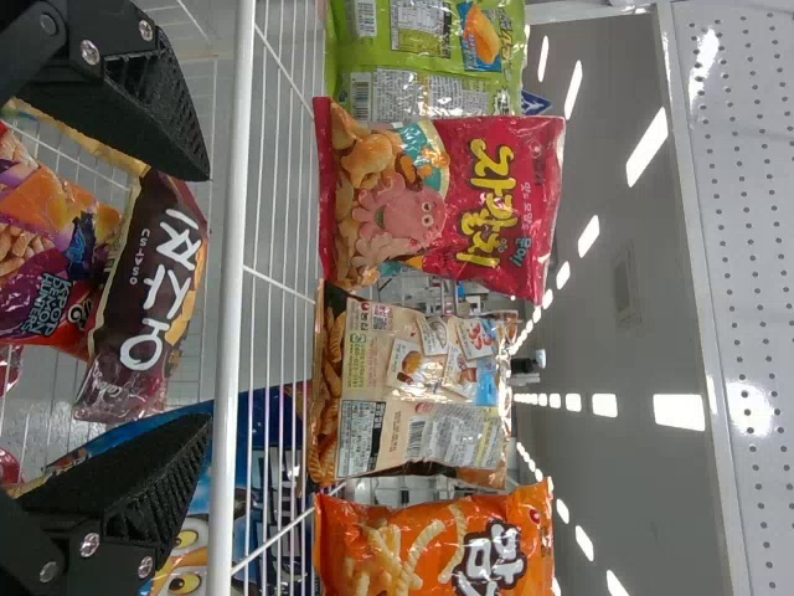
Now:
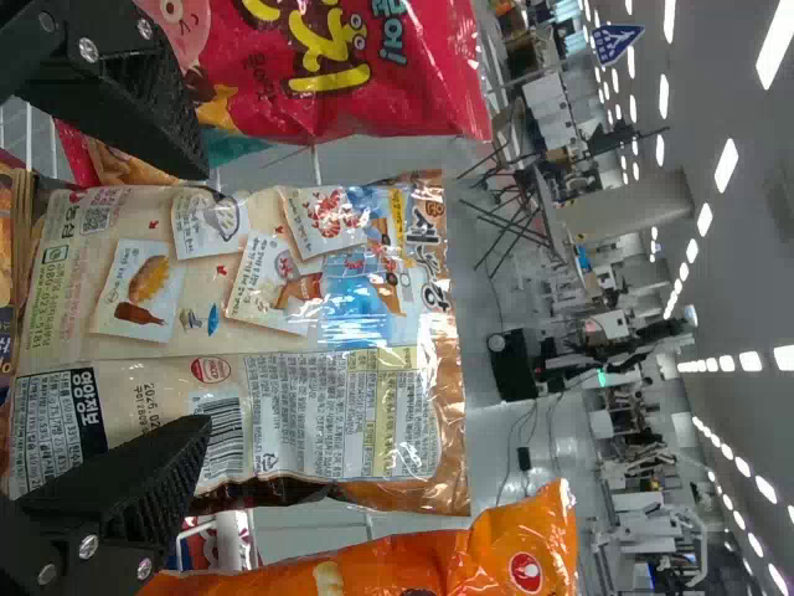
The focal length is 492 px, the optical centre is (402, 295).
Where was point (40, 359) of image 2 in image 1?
[358, 393]
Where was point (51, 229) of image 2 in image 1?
[352, 322]
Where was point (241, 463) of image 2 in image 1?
[418, 453]
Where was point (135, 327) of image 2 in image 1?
[406, 385]
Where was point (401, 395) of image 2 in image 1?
[494, 429]
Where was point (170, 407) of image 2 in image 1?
[403, 423]
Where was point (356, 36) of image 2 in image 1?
[500, 246]
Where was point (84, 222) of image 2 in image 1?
[373, 324]
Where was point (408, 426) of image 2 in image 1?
[493, 444]
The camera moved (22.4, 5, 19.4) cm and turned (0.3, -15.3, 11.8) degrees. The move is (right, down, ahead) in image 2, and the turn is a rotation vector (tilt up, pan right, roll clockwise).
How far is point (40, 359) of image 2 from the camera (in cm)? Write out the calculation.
In image 1: (358, 393)
Lens distortion: small
With the camera's turn undone = (358, 393) rotated by (-0.3, 15.3, -11.8) degrees = (511, 391)
Parallax in x = 511 - 40 = 471 px
Pixels from centre = 511 - 402 = 109 px
Depth = (focal length * move right - pixels from centre * move ahead) / parallax = (492 * 22.4 - 109 * 19.4) / 471 = (11020.8 - 2114.6) / 471 = 8906.2 / 471 = 18.9 cm
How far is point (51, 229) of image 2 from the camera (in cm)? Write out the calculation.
In image 1: (352, 322)
Lens distortion: small
With the camera's turn undone = (352, 322) rotated by (-0.3, 15.3, -11.8) degrees = (490, 321)
Parallax in x = 490 - 51 = 439 px
Pixels from centre = 490 - 402 = 88 px
Depth = (focal length * move right - pixels from centre * move ahead) / parallax = (492 * 22.4 - 88 * 19.4) / 439 = (11020.8 - 1707.2) / 439 = 9313.6 / 439 = 21.2 cm
